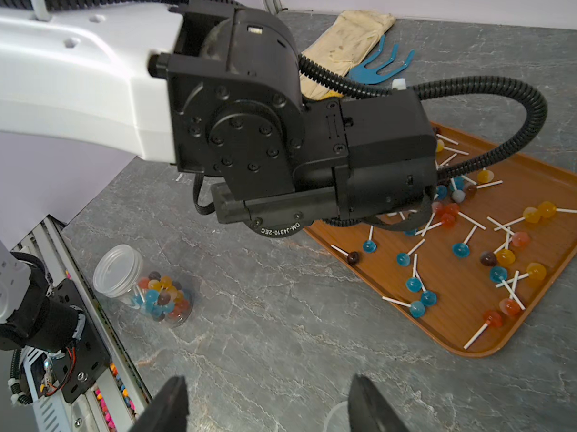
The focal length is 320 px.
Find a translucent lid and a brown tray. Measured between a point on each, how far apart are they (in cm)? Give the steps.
Translucent lid: pixel (117, 268), depth ≈ 35.2 cm
Brown tray: pixel (458, 278), depth ≈ 32.7 cm
Gap in the image plane ≈ 35.9 cm
Depth gap = 35.2 - 32.7 = 2.5 cm
Straight-line distance = sqrt(gap in the image plane^2 + depth gap^2) = sqrt(35.9^2 + 2.5^2) = 36.0 cm
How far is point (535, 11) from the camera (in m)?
0.47
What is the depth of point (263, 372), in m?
0.35
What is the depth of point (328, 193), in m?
0.17
